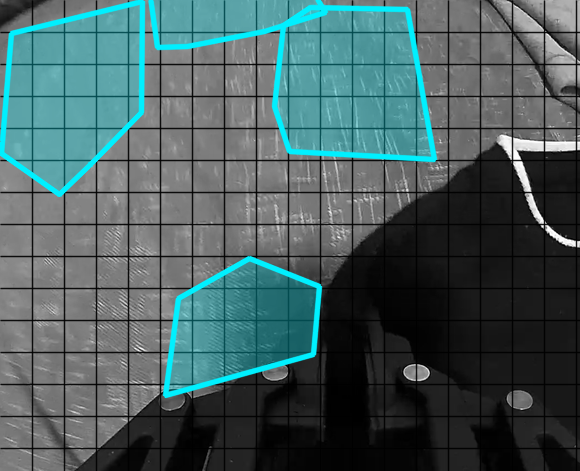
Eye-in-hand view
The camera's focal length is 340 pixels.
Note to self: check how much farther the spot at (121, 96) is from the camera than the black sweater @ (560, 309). 8.0cm
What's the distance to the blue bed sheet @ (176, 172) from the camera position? 16.3cm
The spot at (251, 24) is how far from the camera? 21.3cm
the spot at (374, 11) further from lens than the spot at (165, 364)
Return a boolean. True
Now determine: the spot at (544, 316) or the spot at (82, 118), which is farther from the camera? The spot at (82, 118)
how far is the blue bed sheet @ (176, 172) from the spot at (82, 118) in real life 9.6cm
